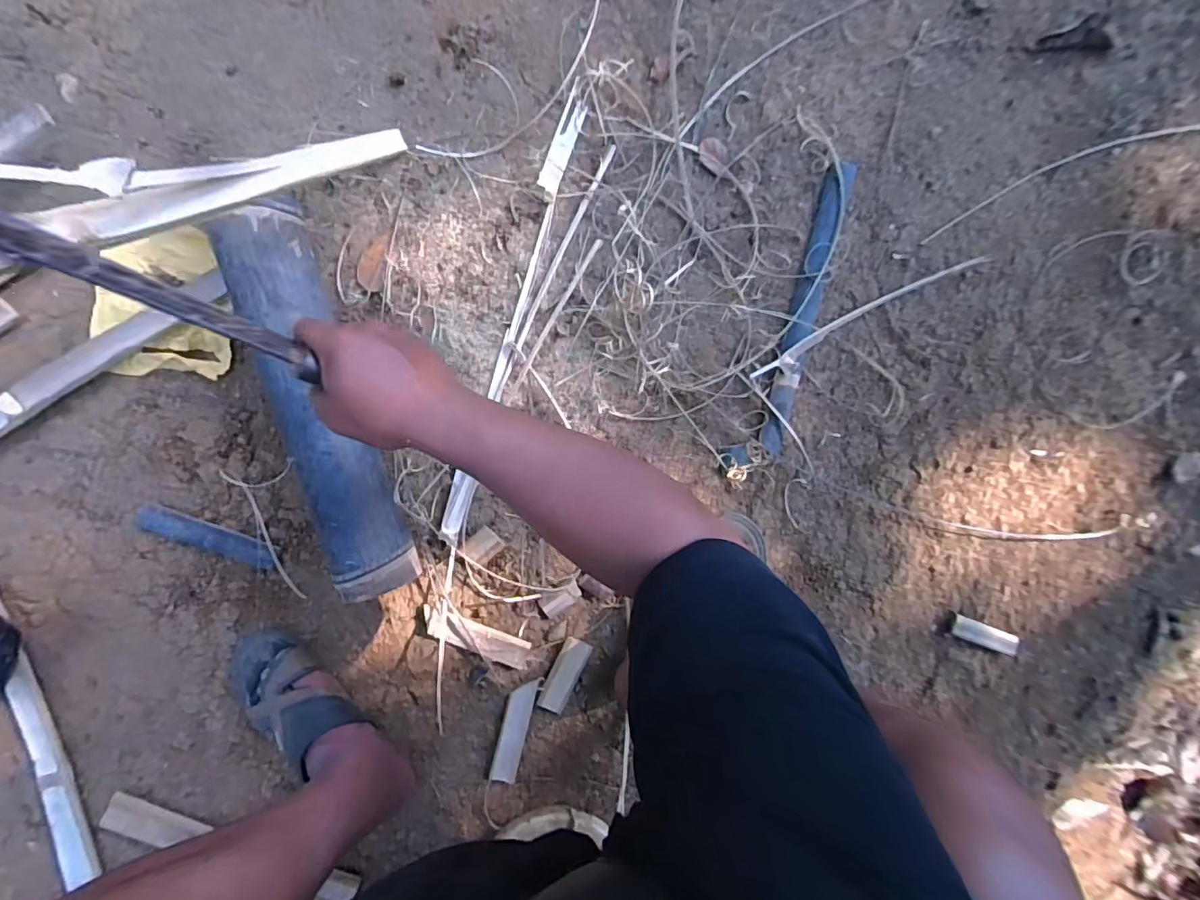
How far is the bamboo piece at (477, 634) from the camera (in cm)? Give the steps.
Endpoints: (423, 615), (530, 659)
Physical size ≈ 15.0 cm
Apparent size = √((530 - 423)² + (659 - 615)²) = 116 px
Focal length ≈ 510 px
Depth = focal length · physical size / apparent size = 510 · 15.0 / 116 = 65.9 cm
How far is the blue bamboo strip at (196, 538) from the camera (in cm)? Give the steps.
Endpoints: (137, 514), (273, 559)
Physical size ≈ 17.8 cm
Apparent size = √((273 - 137)² + (559 - 514)²) = 143 px
Depth = focal length · physical size / apparent size = 510 · 17.8 / 143 = 63.5 cm
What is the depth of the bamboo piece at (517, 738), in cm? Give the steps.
Endpoints: (526, 683), (499, 783)
Physical size ≈ 13.7 cm
Apparent size = √((526 - 499)² + (783 - 683)²) = 104 px
Depth = focal length · physical size / apparent size = 510 · 13.7 / 104 = 67.2 cm
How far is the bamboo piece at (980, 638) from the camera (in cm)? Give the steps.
Endpoints: (951, 623), (1018, 649)
Physical size ≈ 10.2 cm
Apparent size = √((1018 - 951)² + (649 - 623)²) = 72 px
Depth = focal length · physical size / apparent size = 510 · 10.2 / 72 = 72.2 cm
